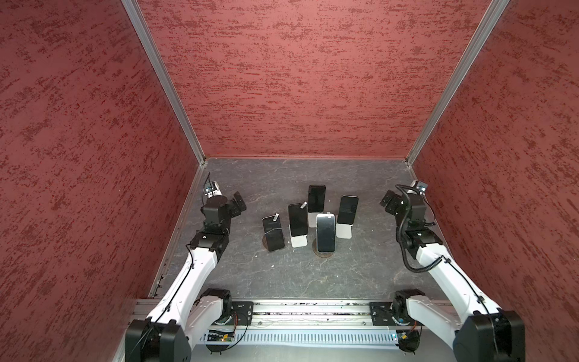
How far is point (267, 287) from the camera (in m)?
0.813
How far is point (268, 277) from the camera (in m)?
0.834
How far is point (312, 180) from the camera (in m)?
1.146
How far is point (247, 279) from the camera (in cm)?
82.9
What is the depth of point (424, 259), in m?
0.553
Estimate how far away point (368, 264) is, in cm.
86.9
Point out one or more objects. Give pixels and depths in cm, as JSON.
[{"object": "purple case phone", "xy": [272, 228], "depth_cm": 85.4}, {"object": "grey stand wooden base", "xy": [321, 254], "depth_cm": 88.7}, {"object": "rear black phone", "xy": [316, 194], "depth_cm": 109.6}, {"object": "black phone on white stand", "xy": [299, 209], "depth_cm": 84.6}]
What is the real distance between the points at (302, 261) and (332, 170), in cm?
51.9
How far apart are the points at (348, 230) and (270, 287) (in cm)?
39.5
